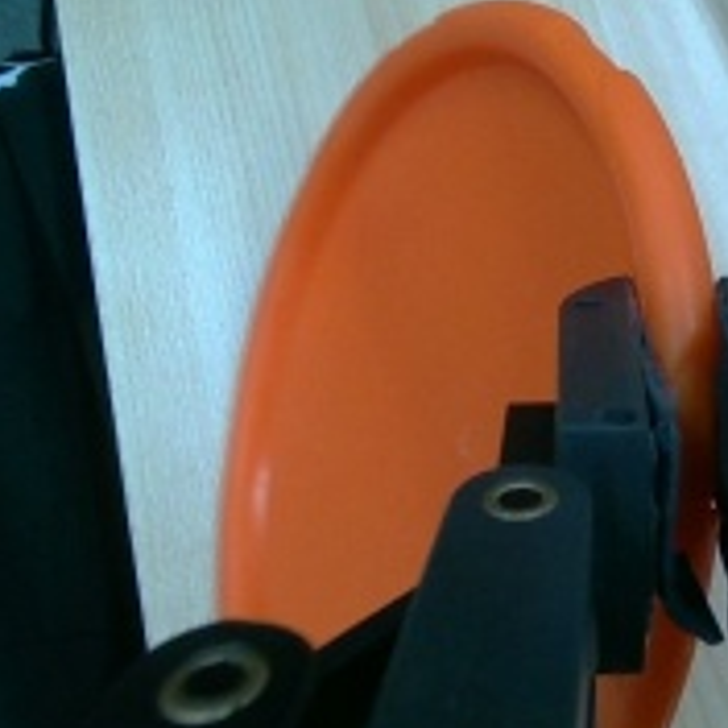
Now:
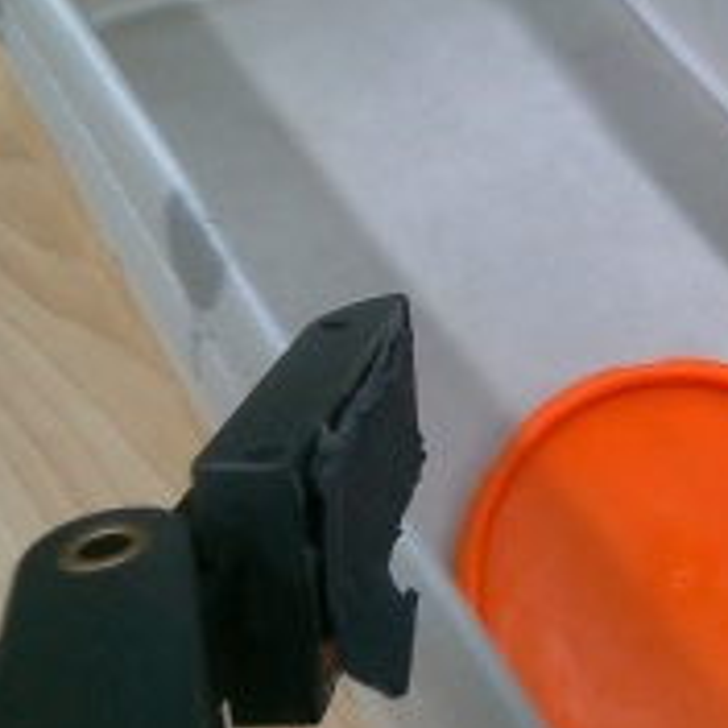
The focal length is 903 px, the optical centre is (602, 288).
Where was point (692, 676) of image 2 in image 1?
out of view
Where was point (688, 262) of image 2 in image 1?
out of view
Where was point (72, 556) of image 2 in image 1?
on the gripper
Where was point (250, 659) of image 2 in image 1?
on the gripper
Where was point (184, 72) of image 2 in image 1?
out of view
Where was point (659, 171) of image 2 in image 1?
out of view
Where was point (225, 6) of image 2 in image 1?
out of view
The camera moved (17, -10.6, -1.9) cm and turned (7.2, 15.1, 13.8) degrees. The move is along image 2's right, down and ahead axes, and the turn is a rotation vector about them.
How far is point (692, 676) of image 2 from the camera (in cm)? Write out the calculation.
Same point in image 1: out of view, so can't triangulate
Depth by eye ≈ 29.7 cm
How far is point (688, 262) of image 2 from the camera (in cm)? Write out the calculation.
Same point in image 1: out of view, so can't triangulate
Depth by eye ≈ 38.6 cm
